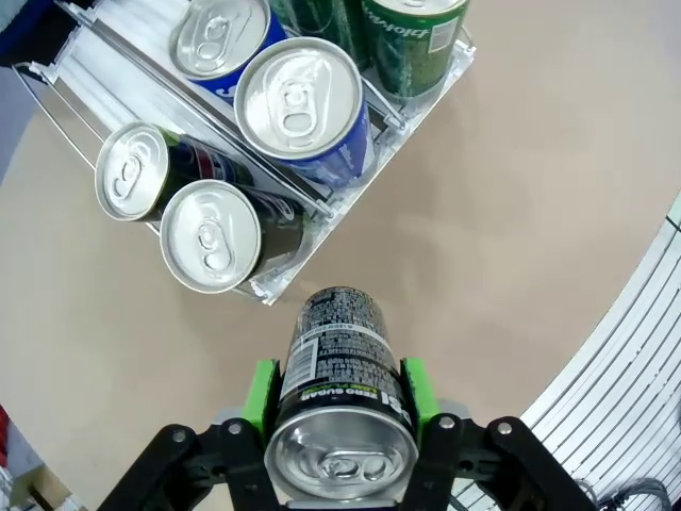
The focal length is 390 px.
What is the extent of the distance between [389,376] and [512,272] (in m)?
0.187

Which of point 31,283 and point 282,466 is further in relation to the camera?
point 31,283

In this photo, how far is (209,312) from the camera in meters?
0.305

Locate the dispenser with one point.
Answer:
(362, 181)

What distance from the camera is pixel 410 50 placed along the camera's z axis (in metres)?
0.166

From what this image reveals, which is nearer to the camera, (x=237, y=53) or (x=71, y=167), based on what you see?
(x=237, y=53)

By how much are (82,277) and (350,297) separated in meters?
0.296

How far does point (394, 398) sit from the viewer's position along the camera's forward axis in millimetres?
113

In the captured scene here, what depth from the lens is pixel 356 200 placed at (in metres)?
0.282

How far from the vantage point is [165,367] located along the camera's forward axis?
0.316 meters

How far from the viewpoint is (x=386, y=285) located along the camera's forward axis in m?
0.285

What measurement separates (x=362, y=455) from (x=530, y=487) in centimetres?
5.0

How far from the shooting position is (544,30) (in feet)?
0.818

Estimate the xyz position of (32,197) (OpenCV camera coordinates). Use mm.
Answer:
(-345, -68, 325)

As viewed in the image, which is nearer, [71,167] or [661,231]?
[71,167]

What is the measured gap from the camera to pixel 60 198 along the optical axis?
0.318 meters

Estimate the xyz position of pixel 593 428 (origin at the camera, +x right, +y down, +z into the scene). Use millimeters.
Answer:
(339, 229, 400)

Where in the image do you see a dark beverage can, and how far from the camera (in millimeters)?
[341, 351], 131 millimeters

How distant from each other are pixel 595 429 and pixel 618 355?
109 mm
